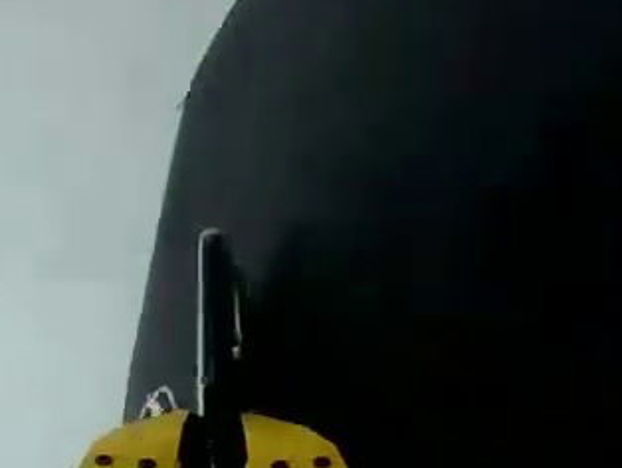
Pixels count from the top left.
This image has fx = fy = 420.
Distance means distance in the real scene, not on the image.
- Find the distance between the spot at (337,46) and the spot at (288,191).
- About 0.075 m
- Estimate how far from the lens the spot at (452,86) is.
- About 0.118 m
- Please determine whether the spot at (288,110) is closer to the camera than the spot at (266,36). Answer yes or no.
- Yes
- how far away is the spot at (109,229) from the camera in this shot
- About 0.470 m
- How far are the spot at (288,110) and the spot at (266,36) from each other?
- About 0.107 m
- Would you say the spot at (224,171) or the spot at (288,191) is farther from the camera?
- The spot at (224,171)
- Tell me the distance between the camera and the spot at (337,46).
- About 0.188 m
